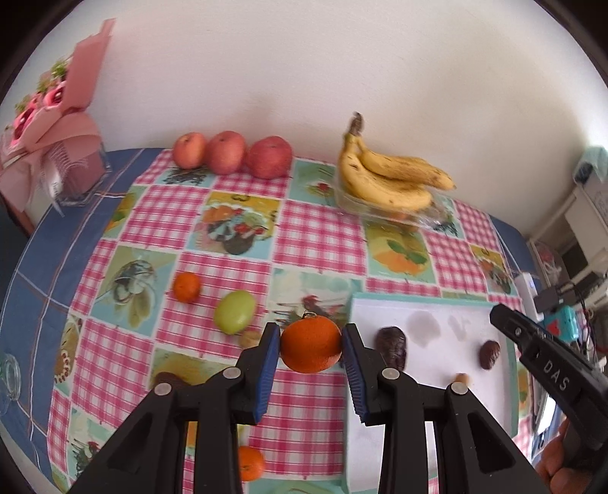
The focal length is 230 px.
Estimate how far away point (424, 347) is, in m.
0.262
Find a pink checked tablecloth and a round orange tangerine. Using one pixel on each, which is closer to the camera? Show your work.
Pink checked tablecloth: at (315, 243), depth ≈ 31.4 cm
Round orange tangerine: at (311, 345), depth ≈ 11.1 cm
Comparison: 11.1 < 31.4
Answer: round orange tangerine
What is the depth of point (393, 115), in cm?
33.6
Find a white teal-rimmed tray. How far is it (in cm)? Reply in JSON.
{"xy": [429, 302], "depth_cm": 27.8}
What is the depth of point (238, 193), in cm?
34.8
